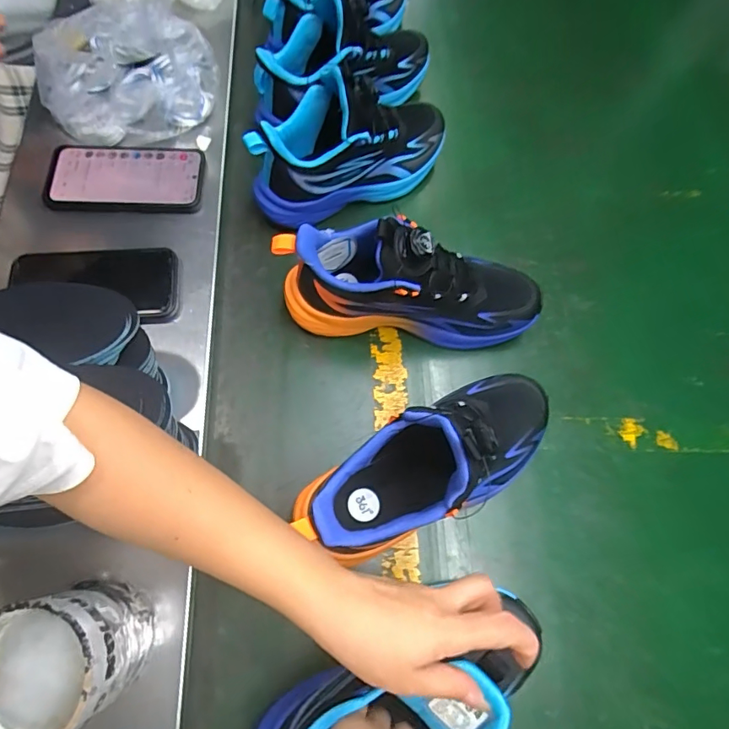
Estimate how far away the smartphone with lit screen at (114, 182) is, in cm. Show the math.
Edge pixels: (47, 176), (203, 180)
True size across the view ≈ 16.9 cm
Size in pixels = √((203 − 47)² + (180 − 176)²) = 156 px
Focal length ≈ 480 px
Depth = focal length × true size / size in pixels = 480 × 16.9 / 156 = 52.0 cm
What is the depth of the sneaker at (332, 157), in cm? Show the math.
Edge pixels: (253, 181), (445, 122)
True size across the view ≈ 21.3 cm
Size in pixels = √((445 − 253)² + (181 − 122)²) = 201 px
Depth = focal length × true size / size in pixels = 480 × 21.3 / 201 = 50.9 cm
